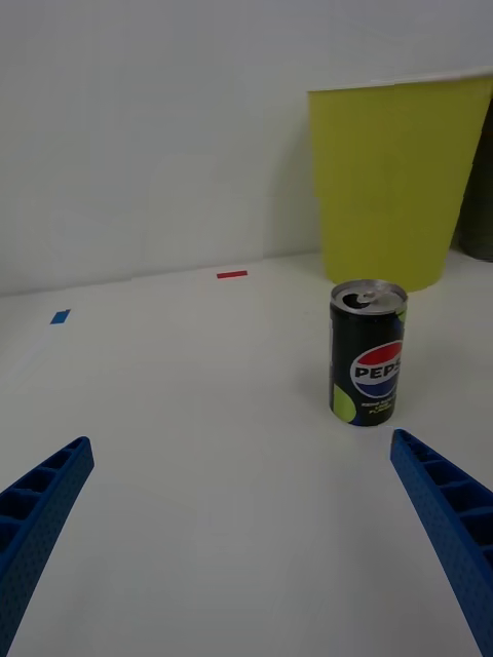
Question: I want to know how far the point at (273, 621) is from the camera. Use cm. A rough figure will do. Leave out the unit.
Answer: 20

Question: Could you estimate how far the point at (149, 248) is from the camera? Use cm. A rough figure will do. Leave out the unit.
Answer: 62

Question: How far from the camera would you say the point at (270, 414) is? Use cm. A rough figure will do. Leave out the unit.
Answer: 34

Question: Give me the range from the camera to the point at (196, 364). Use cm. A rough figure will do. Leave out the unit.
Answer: 42

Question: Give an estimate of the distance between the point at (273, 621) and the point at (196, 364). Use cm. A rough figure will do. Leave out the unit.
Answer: 25

